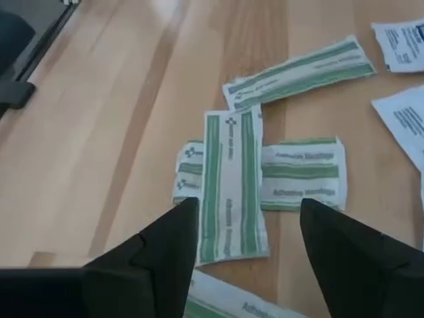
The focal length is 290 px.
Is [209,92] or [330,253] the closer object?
[330,253]

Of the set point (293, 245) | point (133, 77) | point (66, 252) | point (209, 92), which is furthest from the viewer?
point (133, 77)

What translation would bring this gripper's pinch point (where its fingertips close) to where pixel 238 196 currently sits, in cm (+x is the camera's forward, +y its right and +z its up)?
(3.4, -0.2, 0.0)

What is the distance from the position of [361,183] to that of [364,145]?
0.021 meters

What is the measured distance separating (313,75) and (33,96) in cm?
22.9

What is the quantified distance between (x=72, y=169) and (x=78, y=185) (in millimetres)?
15

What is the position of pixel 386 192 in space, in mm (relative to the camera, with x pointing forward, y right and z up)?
(124, 78, -15)

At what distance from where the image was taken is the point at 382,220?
11.9 centimetres

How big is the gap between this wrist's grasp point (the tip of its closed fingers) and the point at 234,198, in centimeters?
3.4

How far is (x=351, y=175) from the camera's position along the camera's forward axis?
0.437 ft

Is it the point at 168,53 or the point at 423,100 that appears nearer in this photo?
the point at 423,100

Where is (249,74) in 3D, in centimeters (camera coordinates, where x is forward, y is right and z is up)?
(18.8, 2.5, 5.5)

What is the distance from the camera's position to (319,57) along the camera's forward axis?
0.579ft

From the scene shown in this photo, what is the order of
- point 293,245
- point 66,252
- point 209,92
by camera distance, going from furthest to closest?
point 209,92
point 66,252
point 293,245

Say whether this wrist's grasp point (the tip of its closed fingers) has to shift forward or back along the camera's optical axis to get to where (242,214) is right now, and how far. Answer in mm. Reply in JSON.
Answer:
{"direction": "forward", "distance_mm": 28}

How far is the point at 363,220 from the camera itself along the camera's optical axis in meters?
0.121

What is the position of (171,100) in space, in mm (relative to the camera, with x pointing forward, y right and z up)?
(197, -27, 40)

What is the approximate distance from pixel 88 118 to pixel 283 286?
0.571ft

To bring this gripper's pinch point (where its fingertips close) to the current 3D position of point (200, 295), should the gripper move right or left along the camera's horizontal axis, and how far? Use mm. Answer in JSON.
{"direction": "left", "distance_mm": 20}

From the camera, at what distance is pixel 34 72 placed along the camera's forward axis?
273mm

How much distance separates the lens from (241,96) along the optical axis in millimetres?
178

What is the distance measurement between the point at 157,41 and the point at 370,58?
0.165m

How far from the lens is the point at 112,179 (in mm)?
175

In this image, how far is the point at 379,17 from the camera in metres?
0.182

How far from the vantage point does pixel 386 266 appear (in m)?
0.058

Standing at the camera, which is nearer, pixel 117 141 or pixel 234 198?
pixel 234 198

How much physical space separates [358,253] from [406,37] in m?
0.159
